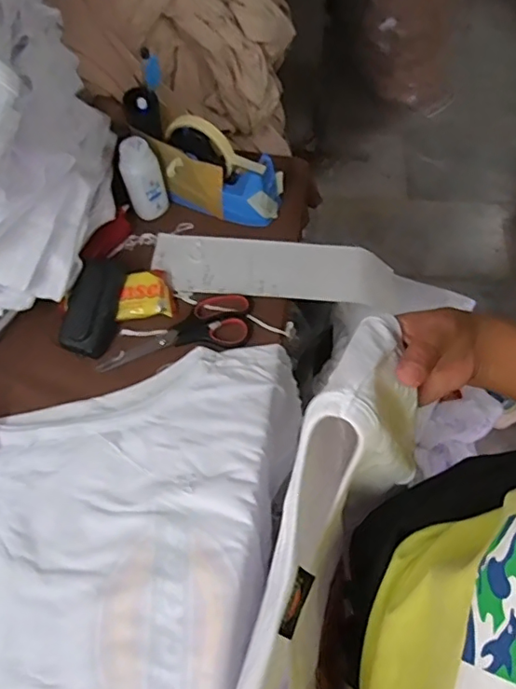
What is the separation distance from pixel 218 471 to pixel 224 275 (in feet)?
0.800

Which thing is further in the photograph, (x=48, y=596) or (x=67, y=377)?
(x=67, y=377)

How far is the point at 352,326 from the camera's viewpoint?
931 mm

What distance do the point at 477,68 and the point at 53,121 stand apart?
178.3 cm

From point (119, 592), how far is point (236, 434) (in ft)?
0.612

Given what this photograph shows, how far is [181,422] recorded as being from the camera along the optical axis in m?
0.560

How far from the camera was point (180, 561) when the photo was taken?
1.636 ft

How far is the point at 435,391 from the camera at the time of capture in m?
0.383

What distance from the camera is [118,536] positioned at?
20.06 inches

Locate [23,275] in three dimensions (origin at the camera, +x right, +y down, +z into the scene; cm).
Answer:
(-23.9, -6.9, 55.6)

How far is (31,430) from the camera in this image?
56.2cm

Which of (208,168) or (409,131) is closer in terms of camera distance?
(208,168)

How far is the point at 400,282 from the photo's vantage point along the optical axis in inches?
38.09

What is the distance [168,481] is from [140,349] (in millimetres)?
160

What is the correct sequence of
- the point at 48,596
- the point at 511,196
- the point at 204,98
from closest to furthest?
the point at 48,596 < the point at 204,98 < the point at 511,196

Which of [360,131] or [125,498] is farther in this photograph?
[360,131]

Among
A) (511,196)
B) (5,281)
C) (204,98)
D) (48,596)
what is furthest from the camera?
(511,196)

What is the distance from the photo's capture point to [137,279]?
62.6 cm

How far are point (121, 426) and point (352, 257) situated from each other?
1.112 feet

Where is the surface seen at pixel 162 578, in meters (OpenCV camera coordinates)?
(-0.090, 0.221, 0.491)

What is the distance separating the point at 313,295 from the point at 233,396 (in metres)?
0.160

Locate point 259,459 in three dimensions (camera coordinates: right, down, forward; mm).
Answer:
(2, 120, 547)

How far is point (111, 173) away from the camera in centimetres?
66.5
